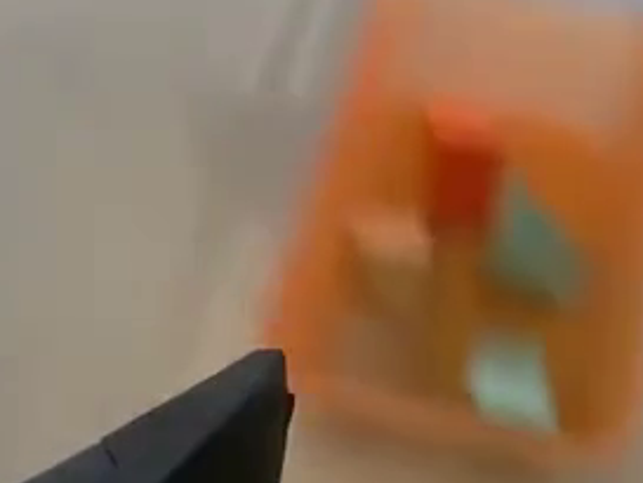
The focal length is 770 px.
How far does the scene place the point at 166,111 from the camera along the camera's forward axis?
375 millimetres

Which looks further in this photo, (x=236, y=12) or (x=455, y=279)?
(x=236, y=12)

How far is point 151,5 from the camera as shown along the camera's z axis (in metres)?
0.404

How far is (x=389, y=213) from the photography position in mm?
346

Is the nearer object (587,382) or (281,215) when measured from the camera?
(587,382)

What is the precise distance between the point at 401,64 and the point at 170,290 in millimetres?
147

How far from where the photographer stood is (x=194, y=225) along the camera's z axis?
347 millimetres

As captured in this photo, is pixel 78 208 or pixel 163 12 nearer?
pixel 78 208

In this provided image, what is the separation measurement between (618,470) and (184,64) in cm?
27.4

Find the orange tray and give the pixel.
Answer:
(481, 215)

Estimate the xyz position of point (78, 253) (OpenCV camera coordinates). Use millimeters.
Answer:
(-104, 5, 342)

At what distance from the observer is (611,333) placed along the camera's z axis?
280 millimetres

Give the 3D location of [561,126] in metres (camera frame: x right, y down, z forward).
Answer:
(0.118, -0.057, 0.365)

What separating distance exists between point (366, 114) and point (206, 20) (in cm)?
10.4

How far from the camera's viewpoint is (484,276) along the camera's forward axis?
0.328 meters

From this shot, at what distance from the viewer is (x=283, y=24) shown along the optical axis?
39.8 cm

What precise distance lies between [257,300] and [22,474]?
0.112 metres

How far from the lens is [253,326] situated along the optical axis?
32.5 cm
